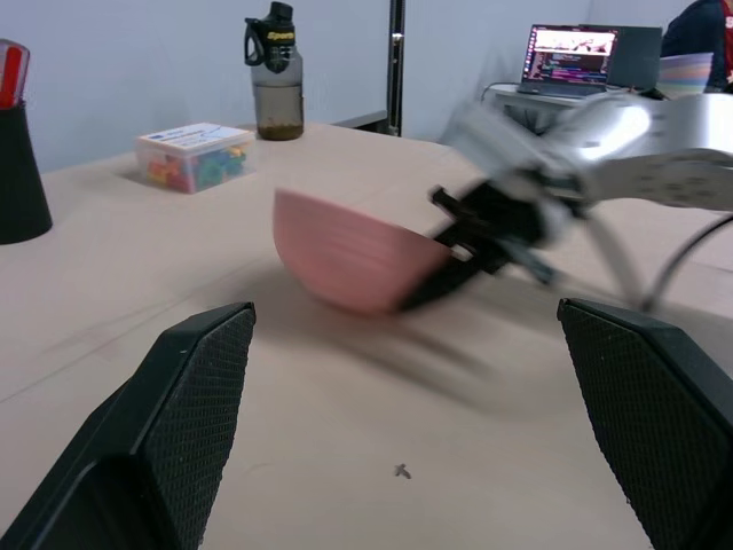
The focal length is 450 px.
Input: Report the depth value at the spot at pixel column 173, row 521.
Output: 6.2cm
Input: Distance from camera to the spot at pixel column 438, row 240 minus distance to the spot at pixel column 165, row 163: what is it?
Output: -27.9cm
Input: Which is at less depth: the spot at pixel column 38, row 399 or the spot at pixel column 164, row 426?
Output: the spot at pixel column 164, row 426
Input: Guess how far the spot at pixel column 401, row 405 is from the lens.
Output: 25.9cm
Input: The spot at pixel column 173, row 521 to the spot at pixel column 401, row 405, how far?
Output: 20.6cm
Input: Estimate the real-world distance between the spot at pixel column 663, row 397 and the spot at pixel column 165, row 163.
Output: 61.6cm
